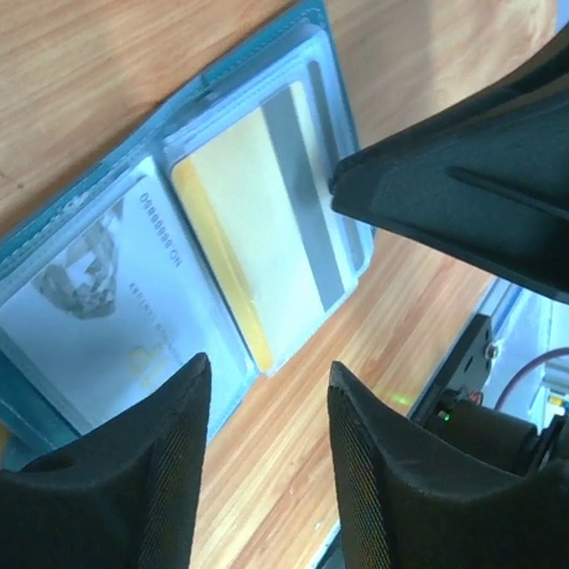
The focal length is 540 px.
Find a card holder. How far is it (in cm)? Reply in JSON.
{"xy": [189, 256], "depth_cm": 15.9}
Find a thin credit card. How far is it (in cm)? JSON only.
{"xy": [251, 178], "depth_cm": 16.3}
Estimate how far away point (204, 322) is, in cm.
17.0
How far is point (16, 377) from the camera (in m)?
0.13
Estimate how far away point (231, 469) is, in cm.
21.5
